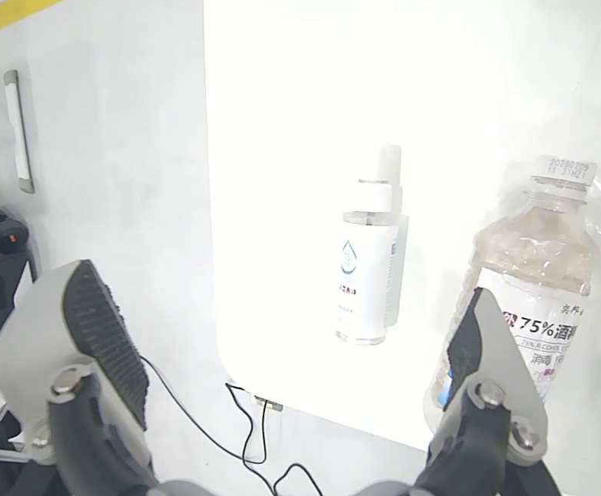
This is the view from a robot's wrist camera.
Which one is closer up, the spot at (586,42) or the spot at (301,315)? The spot at (586,42).
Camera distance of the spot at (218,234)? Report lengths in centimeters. Around 34.8cm.
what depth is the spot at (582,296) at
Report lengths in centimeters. Around 18.6cm.
